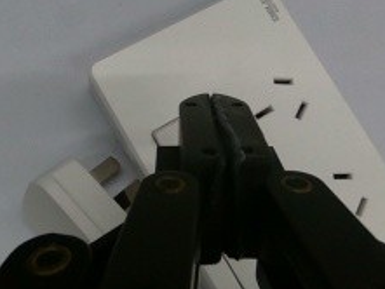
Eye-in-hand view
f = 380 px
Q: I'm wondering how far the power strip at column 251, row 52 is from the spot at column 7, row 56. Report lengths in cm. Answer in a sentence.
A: The actual distance between the spot at column 7, row 56 and the power strip at column 251, row 52 is close to 10.3 centimeters.
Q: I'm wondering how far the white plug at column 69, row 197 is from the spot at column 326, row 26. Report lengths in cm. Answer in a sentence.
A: The actual distance between the spot at column 326, row 26 and the white plug at column 69, row 197 is close to 14.6 centimeters.
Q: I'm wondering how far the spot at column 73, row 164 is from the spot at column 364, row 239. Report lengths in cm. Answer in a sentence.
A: The actual distance between the spot at column 364, row 239 and the spot at column 73, row 164 is close to 9.5 centimeters.
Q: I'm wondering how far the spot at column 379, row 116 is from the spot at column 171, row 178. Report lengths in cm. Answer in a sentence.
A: The actual distance between the spot at column 171, row 178 and the spot at column 379, row 116 is close to 14.7 centimeters.
